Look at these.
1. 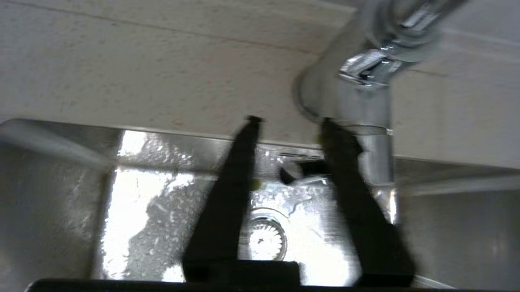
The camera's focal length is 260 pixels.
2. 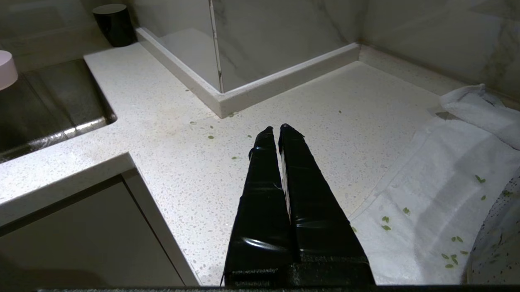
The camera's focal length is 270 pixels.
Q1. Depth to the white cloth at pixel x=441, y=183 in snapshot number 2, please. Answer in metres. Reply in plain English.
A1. The white cloth at pixel x=441, y=183 in snapshot number 2 sits about 0.390 m away.

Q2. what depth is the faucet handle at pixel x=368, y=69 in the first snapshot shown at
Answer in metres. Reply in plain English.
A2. Around 0.152 m.

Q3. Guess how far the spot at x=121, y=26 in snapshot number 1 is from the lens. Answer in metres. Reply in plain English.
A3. Close to 0.216 m.

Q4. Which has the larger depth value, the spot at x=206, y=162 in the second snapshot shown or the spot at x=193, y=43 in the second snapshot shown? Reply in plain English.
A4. The spot at x=193, y=43 in the second snapshot shown, it's more distant.

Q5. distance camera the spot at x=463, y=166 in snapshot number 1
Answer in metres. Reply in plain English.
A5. 0.259 m.

